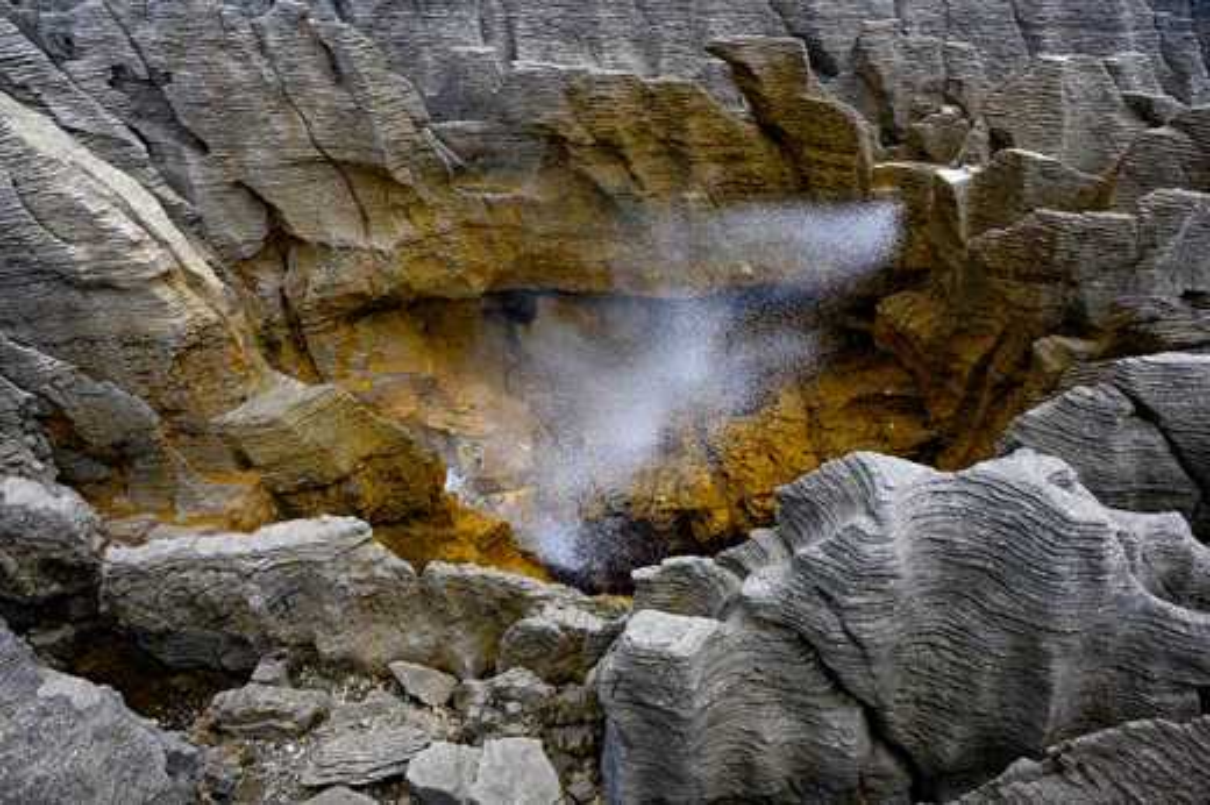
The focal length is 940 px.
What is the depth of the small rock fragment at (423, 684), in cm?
503.1
